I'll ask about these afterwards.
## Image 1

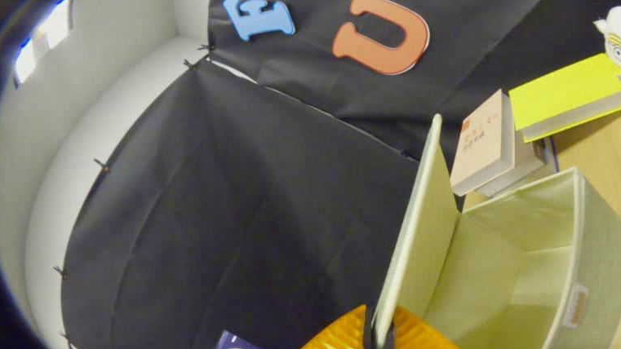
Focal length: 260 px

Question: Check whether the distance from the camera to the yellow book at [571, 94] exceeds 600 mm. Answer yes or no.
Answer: No.

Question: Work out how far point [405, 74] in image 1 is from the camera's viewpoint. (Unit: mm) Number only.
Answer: 786

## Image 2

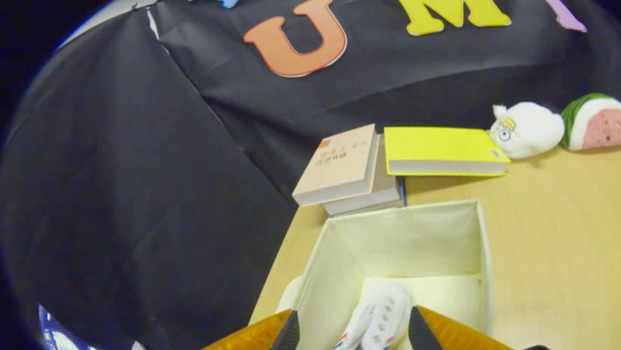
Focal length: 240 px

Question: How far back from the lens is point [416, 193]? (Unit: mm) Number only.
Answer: 506

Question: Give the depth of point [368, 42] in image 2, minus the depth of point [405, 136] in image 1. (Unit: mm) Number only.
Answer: -389

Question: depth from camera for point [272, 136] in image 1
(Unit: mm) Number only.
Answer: 1098

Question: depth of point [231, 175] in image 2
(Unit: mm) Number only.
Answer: 926

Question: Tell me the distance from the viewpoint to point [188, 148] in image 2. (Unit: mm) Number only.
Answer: 818

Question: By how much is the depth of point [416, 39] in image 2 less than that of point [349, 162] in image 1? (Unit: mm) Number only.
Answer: 486

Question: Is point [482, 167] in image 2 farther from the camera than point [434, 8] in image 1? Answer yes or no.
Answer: No.

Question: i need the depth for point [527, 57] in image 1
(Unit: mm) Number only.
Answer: 465

